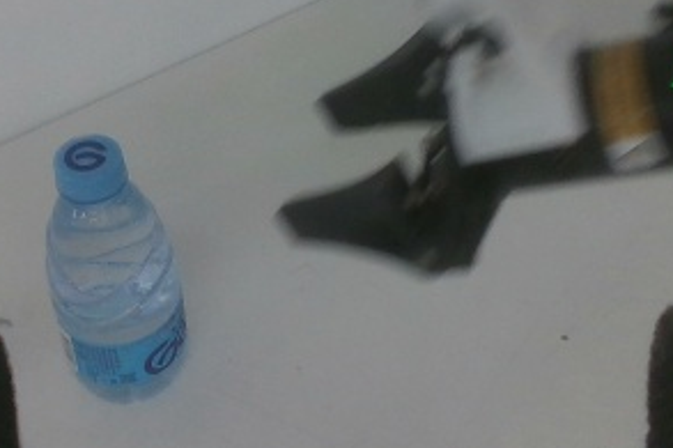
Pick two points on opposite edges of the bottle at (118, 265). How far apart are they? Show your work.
True span ≈ 6.1 cm
Edge pixels: (50, 280), (174, 254)
Span in the image = √((174 - 50)² + (280 - 254)²) = 127 px
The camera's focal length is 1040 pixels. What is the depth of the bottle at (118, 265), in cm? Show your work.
Distance from the camera = focal length × true span / span in the image = 1040 × 6.1 / 127 = 50.0 cm
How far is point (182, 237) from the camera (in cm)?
64.9
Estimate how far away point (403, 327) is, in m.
0.594
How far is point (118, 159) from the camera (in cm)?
46.9
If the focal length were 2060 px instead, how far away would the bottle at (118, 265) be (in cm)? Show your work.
Distance from the camera = focal length × true span / span in the image = 2060 × 6.1 / 127 = 98.9 cm
